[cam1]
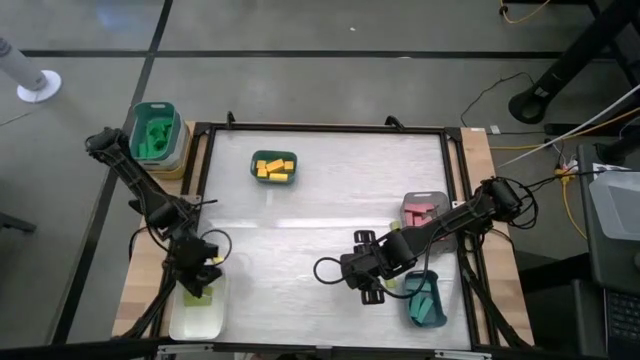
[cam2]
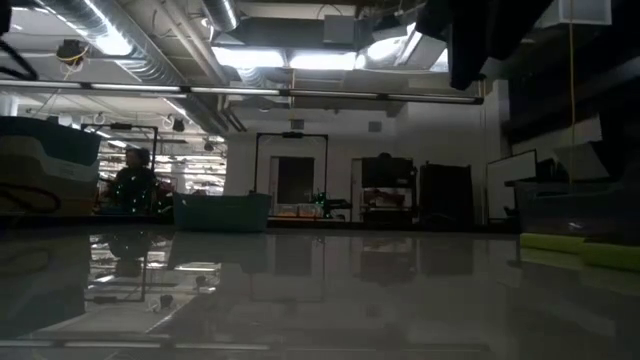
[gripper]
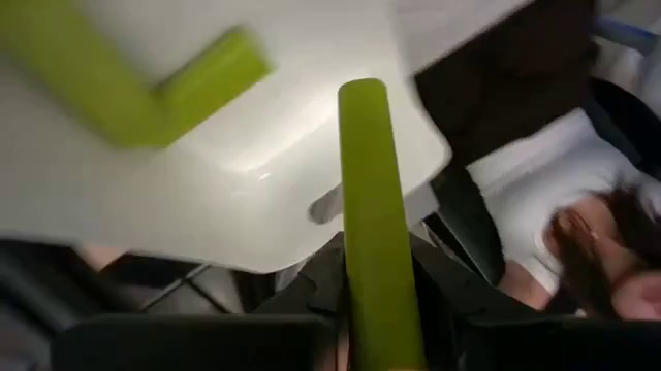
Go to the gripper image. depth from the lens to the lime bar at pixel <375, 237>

7.9 centimeters.

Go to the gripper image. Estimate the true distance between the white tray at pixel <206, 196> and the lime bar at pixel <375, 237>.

15.8 centimeters.

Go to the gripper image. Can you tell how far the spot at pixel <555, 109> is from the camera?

68.9 centimeters.

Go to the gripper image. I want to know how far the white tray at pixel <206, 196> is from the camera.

20.9 centimeters.

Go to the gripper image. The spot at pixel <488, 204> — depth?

78.3 centimeters.

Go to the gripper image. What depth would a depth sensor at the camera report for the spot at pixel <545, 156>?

70.5 centimeters.

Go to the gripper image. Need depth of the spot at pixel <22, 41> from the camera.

11.3 centimeters.

